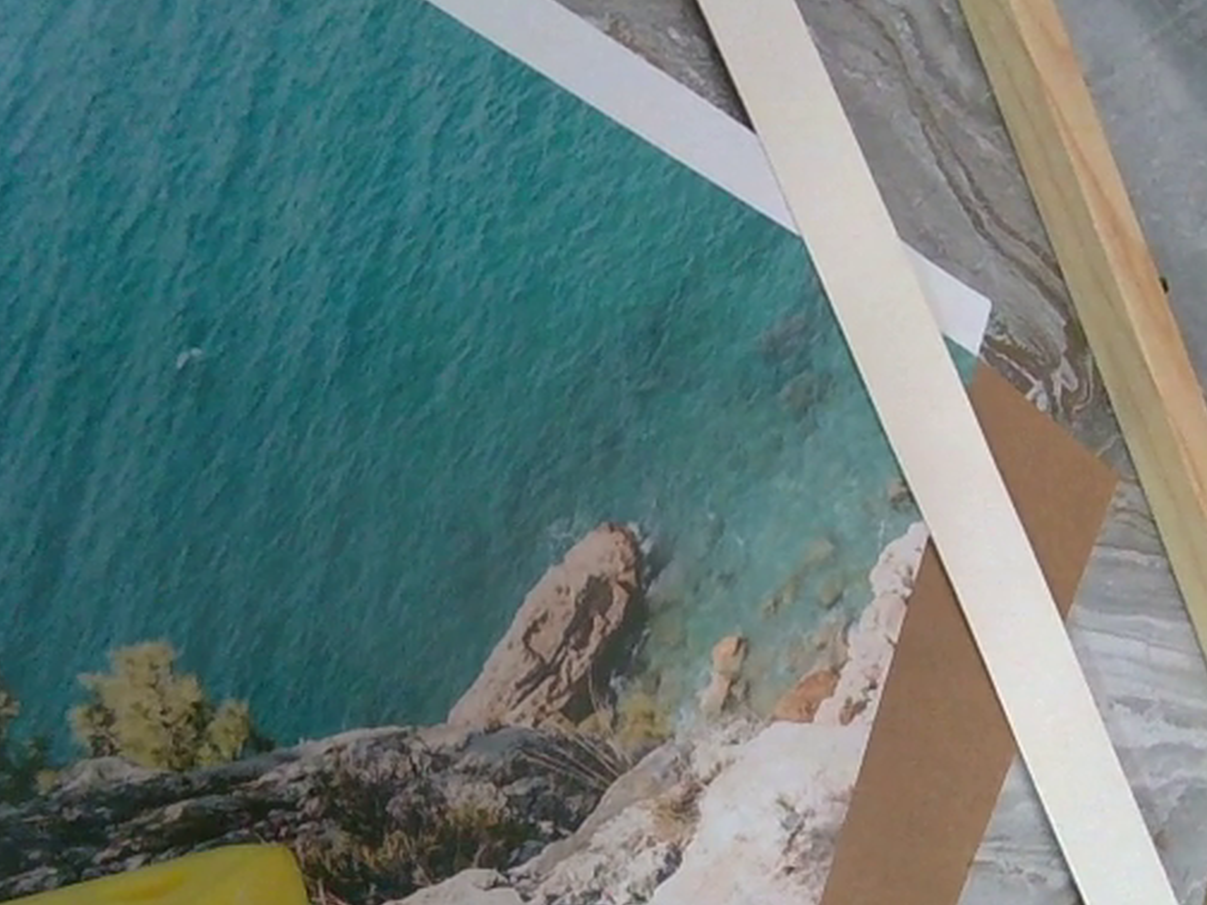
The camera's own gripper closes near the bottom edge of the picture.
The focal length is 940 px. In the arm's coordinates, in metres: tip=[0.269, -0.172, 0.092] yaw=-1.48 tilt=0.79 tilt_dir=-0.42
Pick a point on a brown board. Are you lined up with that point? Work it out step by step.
Brown board: at (944, 788)
Where the gripper would land if it went straight down: (559, 843)
Gap right in the image ≈ 0.081 m
Gap up in the image ≈ 0.008 m
Image right, in the arm's axes = (cos(yaw), sin(yaw)) = (cos(-1.48), sin(-1.48)) = (0.091, -0.996)
Image up, in the arm's axes = (-sin(yaw), cos(yaw)) = (0.996, 0.091)
Move = gap right × image right + gap up × image up = 0.081 × (0.091, -0.996) + 0.008 × (0.996, 0.091) = (0.015, -0.080) m
Goal = tip + move = (0.269, -0.172) + (0.015, -0.080) = (0.284, -0.252) m
Length of the move = √(0.015² + (-0.080)²) = 0.081 m
Lined up (within 0.02 m)? 0.081 ≥ 0.02, so no
